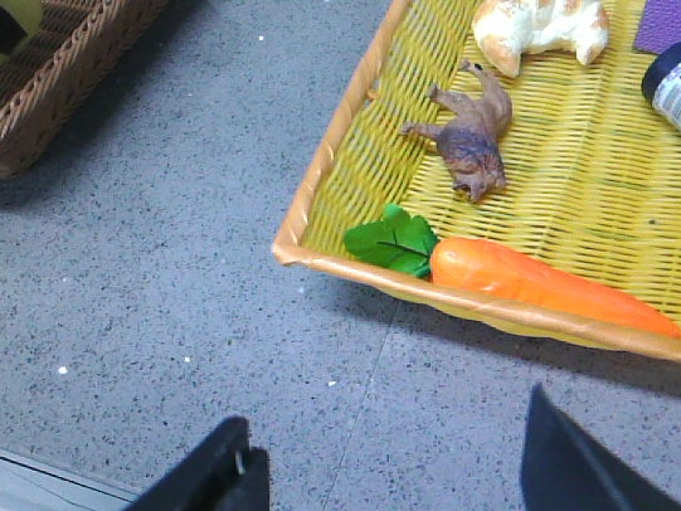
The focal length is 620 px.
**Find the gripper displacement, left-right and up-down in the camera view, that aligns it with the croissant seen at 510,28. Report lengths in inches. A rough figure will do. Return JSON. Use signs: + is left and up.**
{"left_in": -3, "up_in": 3}

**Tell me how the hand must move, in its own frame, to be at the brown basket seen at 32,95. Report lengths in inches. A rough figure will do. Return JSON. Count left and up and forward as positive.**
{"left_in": 9, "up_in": 2, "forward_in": 12}

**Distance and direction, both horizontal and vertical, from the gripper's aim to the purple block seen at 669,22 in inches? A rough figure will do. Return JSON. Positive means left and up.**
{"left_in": -8, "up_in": 4}

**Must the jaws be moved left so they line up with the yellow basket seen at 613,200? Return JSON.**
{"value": false}

